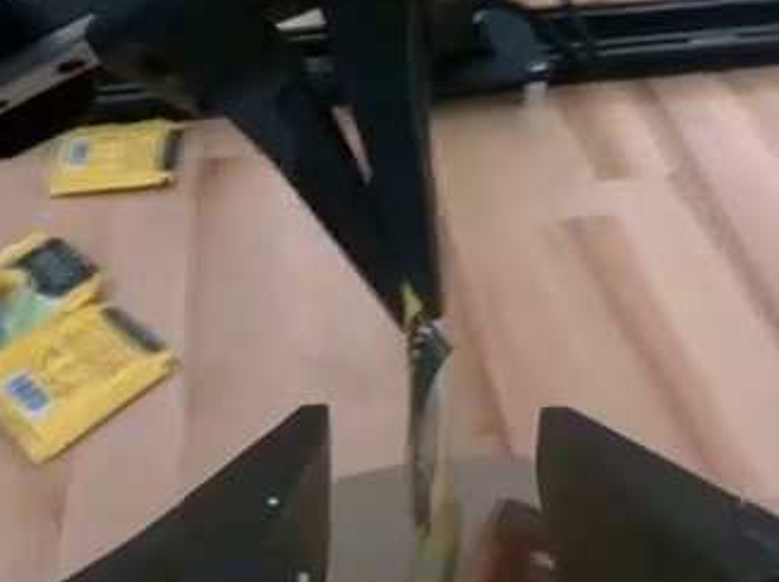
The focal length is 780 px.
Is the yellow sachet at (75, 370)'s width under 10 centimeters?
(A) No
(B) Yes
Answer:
B
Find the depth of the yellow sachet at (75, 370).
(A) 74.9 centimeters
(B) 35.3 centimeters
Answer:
B
